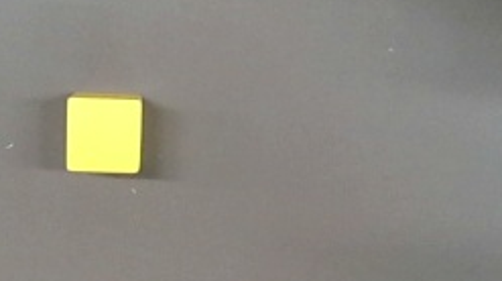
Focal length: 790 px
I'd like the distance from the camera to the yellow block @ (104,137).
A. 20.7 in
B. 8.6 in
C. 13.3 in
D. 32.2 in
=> A.
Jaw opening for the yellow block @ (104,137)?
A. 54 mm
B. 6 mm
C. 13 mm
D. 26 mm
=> A.
